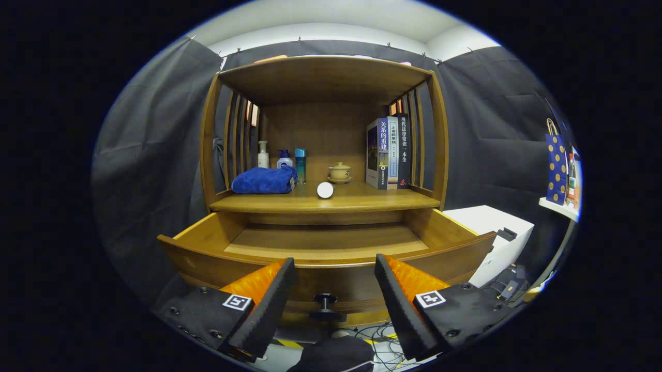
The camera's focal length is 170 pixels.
Question: Depth to the spot at pixel (437, 249), please. Roughly is fine.
Answer: 182 millimetres

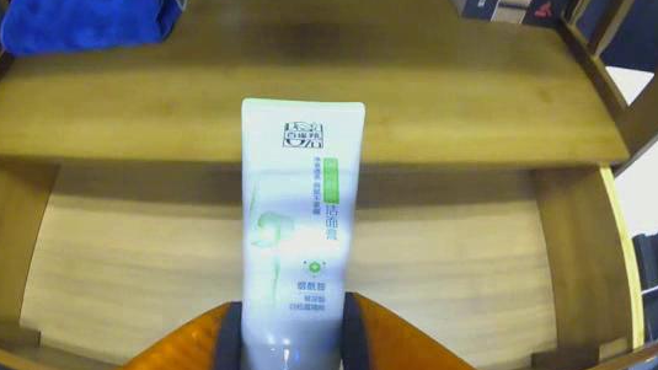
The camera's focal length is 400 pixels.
Question: Depth to the countertop at (293, 84), please. Roughly is fine.
Answer: 295 millimetres

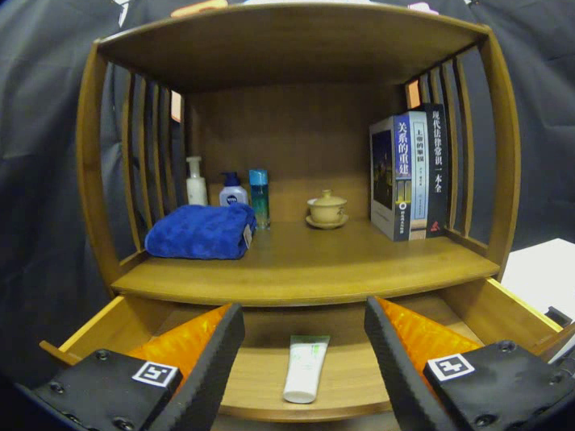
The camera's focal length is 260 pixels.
Question: Depth to the countertop at (312, 262), please. Roughly is fine.
Answer: 406 millimetres

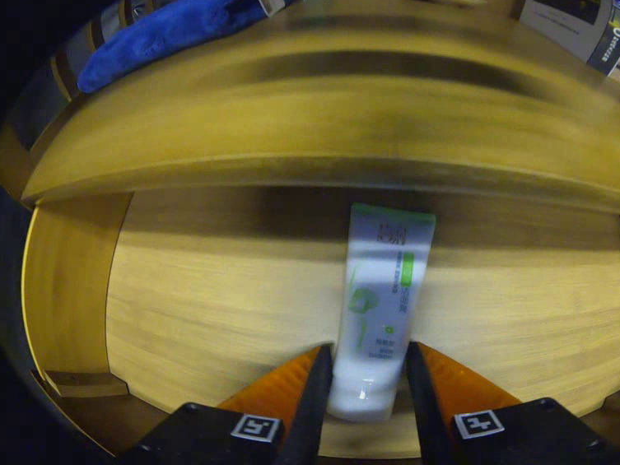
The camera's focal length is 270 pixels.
Question: Depth to the open wooden drawer at (205, 301), please. Roughly is fine.
Answer: 167 millimetres

